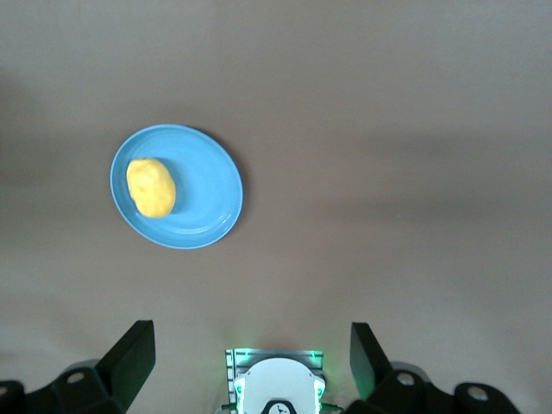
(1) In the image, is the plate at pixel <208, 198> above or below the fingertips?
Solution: In the image, the plate at pixel <208, 198> is above the fingertips.
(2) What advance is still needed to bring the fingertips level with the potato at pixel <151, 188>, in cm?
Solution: Ignoring sideways offset, the potato at pixel <151, 188> is ahead of the fingertips along the gripper's axis by 31.0 cm.
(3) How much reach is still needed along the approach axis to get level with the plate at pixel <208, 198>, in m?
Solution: Measured along the approach axis, the fingertips are short of the plate at pixel <208, 198> by 0.361 m.
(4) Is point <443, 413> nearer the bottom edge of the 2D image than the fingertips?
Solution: Yes.
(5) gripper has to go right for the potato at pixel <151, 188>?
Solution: No.
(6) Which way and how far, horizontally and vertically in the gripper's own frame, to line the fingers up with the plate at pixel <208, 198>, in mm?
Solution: The alignment correction needed for the plate at pixel <208, 198> in the end effector's frame is 94 mm to the left and 33 mm up.
